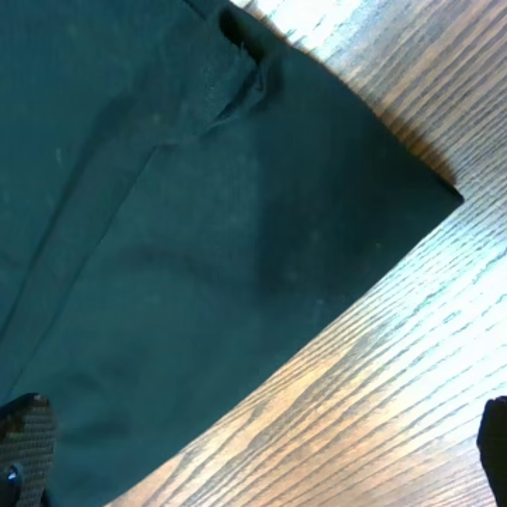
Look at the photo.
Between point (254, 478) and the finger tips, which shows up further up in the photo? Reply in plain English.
The finger tips are further up in the photo.
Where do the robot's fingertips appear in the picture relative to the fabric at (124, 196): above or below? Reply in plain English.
In the picture, the robot's fingertips are below the fabric at (124, 196).
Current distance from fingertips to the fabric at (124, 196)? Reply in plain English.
Close to 0.164 m.
